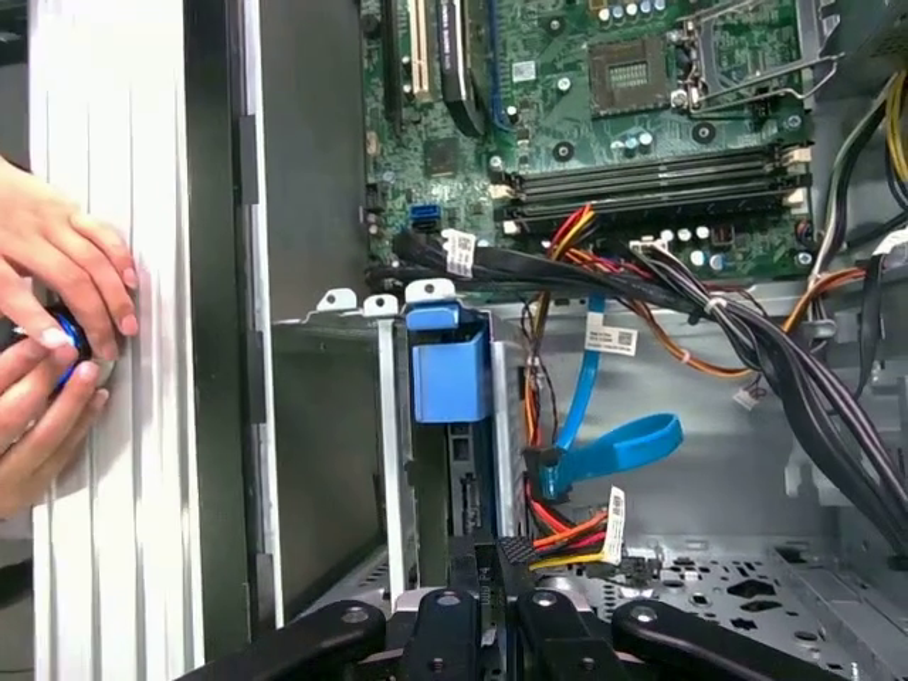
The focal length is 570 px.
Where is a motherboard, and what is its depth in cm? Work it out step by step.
Location: (518, 112)
Edges: (366, 139), (809, 139)
Apparent span = 809 - 366 = 443 px
Actual span ≈ 24.3 cm
Depth = focal length · actual span / apparent span = 570 · 24.3 / 443 = 31.3 cm
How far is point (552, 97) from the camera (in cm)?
32.2
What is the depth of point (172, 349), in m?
0.406
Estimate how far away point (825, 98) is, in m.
0.292
